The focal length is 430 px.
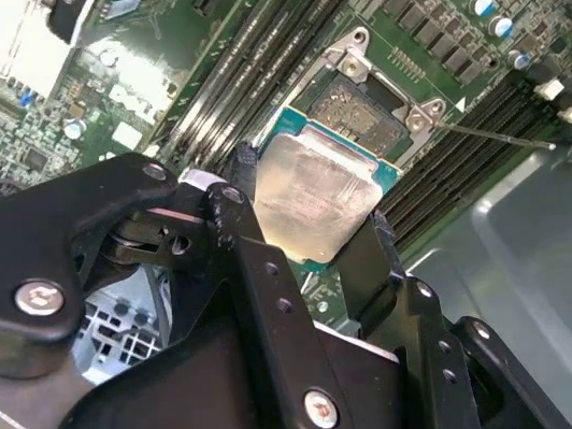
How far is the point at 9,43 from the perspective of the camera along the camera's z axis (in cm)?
20.1

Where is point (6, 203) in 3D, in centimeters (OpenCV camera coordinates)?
(-4.8, -0.2, 7.1)

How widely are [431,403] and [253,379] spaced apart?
0.106ft

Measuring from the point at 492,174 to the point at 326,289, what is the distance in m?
0.13

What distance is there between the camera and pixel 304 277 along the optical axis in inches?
11.34

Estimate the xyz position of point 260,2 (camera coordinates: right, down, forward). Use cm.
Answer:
(-1.2, -9.8, 19.9)

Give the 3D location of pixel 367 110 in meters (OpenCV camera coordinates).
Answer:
(0.042, -0.054, 0.224)

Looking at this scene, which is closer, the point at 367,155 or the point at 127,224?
the point at 127,224

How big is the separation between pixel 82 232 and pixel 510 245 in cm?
21.5

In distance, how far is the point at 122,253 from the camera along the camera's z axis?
0.10 metres

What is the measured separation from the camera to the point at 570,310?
0.588 ft

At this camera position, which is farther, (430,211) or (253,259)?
(430,211)

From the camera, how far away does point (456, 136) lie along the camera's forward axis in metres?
0.23

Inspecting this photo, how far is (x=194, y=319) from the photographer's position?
3.73 inches

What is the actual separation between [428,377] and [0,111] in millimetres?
248

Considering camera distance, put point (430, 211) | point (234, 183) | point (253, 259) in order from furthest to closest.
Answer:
point (430, 211) > point (234, 183) > point (253, 259)

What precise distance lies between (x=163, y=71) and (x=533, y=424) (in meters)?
0.21

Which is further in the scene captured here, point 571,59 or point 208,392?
point 571,59

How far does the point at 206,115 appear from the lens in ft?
0.74

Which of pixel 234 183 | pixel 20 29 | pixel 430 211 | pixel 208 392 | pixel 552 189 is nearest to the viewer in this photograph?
pixel 208 392

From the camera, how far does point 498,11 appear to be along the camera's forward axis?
0.20 m

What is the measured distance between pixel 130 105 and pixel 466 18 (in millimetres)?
173

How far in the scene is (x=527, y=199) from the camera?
0.23m
